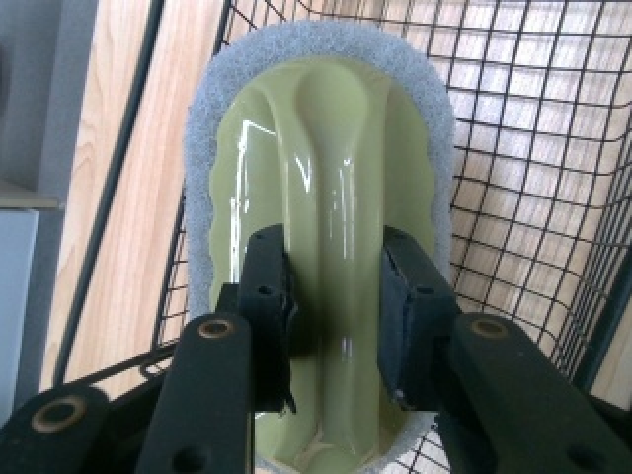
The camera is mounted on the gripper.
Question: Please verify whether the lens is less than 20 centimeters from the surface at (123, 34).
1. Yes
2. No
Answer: 2. No

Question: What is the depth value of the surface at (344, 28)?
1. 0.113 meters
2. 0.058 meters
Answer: 1. 0.113 meters

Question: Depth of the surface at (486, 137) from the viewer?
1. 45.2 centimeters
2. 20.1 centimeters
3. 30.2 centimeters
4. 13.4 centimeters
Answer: 2. 20.1 centimeters

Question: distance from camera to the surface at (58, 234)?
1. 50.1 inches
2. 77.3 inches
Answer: 1. 50.1 inches

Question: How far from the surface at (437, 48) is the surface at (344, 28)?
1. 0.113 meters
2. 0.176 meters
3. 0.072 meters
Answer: 1. 0.113 meters

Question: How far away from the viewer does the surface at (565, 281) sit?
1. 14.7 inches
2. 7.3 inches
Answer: 2. 7.3 inches

